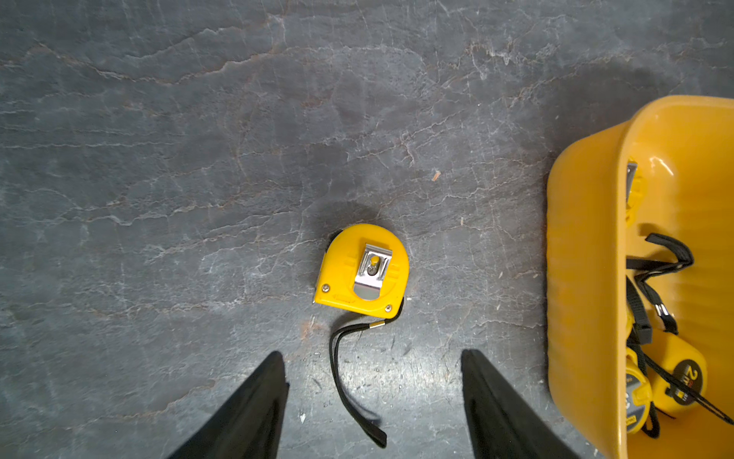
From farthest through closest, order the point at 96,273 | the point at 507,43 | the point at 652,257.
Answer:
the point at 652,257
the point at 507,43
the point at 96,273

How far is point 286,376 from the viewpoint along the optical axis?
0.583 ft

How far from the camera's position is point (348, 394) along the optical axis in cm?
18.7

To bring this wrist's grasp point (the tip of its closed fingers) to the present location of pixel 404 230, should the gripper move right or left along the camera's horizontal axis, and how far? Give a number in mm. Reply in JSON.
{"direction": "right", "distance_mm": 26}

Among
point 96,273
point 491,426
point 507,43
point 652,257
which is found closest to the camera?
point 491,426

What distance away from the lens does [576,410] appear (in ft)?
0.595

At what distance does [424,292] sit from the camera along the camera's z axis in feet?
0.646

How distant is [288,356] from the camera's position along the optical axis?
0.583ft

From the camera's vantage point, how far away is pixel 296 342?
7.04 inches

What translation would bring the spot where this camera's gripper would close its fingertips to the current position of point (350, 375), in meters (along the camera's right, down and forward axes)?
(-0.014, 0.053, 0.092)

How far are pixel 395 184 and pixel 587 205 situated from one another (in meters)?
0.130

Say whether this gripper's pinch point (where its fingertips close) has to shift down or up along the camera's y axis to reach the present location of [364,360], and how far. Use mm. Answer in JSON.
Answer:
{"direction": "down", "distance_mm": 44}

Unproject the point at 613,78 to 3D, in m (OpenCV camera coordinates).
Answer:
(0.219, -0.121, 0.230)

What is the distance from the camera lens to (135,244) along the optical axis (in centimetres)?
15.9

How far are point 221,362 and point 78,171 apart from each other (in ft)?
0.457

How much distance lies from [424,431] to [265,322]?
0.145 m

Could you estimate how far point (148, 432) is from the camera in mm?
162

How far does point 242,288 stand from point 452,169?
0.171m

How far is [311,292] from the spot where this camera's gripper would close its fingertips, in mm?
95

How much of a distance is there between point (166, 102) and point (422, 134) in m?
0.171

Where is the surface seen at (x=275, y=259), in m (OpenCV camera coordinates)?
(-0.064, 0.023, 0.175)

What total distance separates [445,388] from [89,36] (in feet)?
1.064

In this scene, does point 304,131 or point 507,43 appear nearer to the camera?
point 304,131

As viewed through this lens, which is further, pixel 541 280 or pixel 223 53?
pixel 541 280

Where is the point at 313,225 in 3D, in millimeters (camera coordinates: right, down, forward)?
(-39, 2, 180)

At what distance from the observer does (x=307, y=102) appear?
0.584 feet
